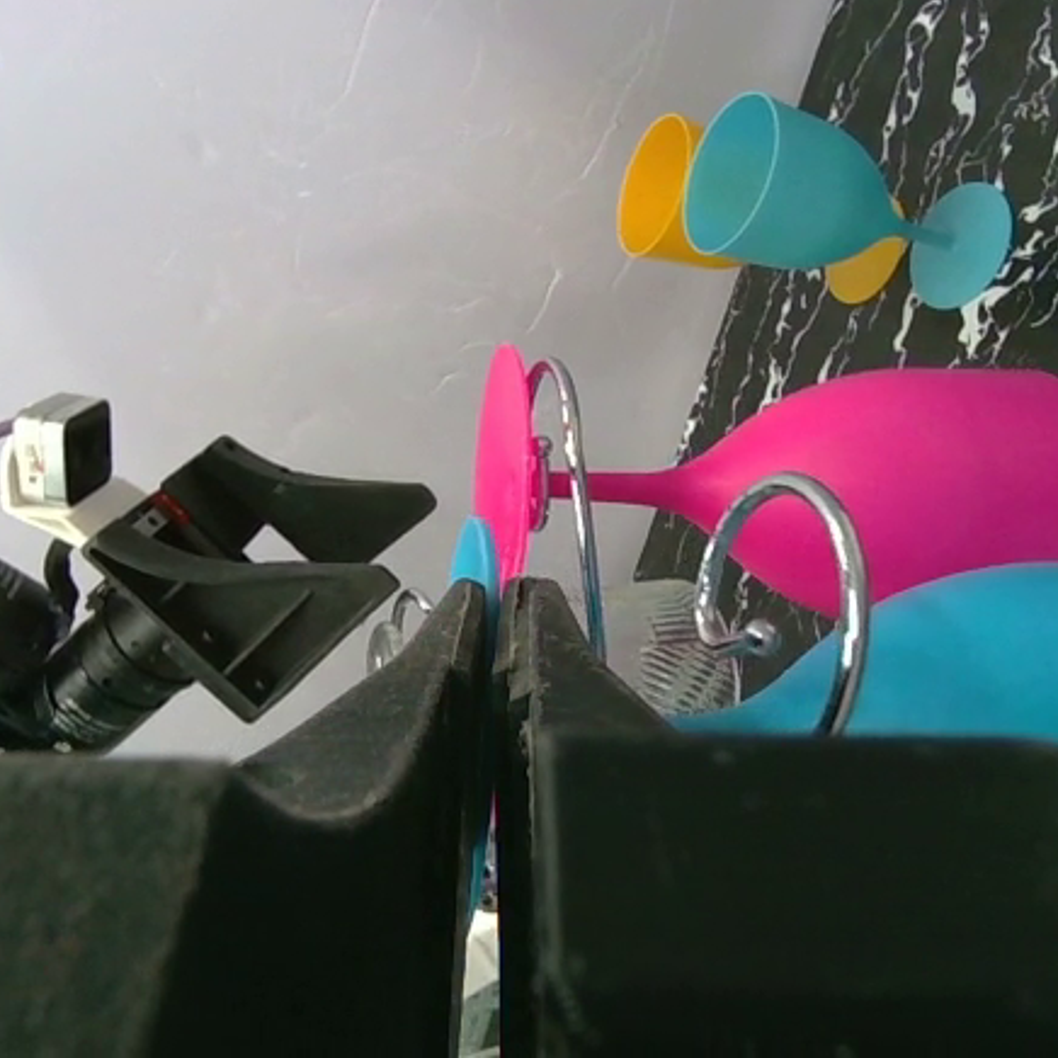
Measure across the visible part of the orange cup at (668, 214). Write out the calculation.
True size ≈ 8.9 cm
Edges: (645, 130), (682, 264)
Size in the image = sqrt((682 - 645)^2 + (264 - 130)^2) = 139 px
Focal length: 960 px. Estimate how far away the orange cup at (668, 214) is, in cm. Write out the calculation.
Distance = focal length * true size / size in the image = 960 * 8.9 / 139 = 61.5 cm
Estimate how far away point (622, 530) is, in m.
0.87
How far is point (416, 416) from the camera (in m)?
0.78
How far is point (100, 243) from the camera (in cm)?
65.4
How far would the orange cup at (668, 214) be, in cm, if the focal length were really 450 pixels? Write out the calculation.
Distance = focal length * true size / size in the image = 450 * 8.9 / 139 = 28.8 cm
